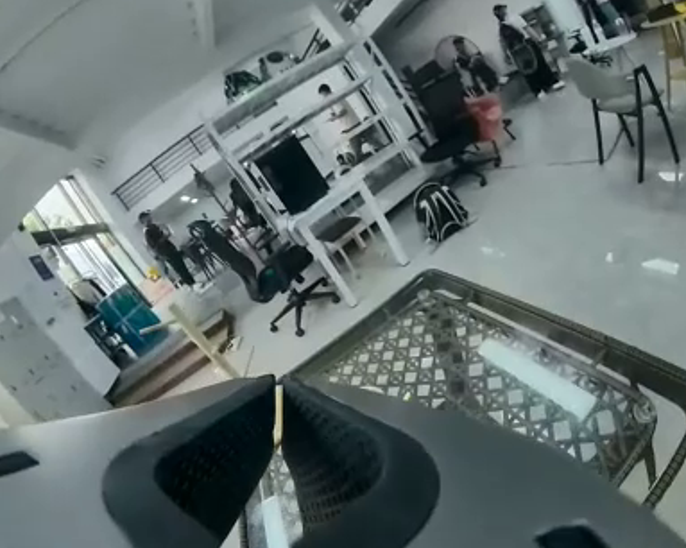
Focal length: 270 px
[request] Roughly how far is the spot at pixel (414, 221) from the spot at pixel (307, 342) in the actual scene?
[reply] My estimate is 1.53 metres.
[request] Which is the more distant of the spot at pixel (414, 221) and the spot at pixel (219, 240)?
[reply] the spot at pixel (414, 221)
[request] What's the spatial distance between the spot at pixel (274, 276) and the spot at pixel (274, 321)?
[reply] About 0.48 metres, straight-line.
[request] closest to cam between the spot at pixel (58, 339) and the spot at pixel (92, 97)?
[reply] The spot at pixel (92, 97) is closest.
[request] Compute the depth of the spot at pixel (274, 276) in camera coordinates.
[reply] 2.03 metres.
